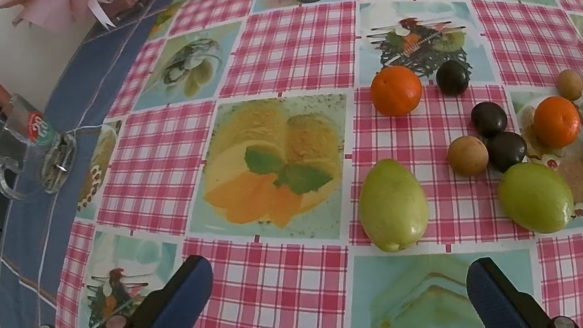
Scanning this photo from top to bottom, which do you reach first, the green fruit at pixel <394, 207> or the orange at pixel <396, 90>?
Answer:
The orange.
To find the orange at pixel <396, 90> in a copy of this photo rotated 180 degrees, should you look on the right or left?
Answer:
Left.
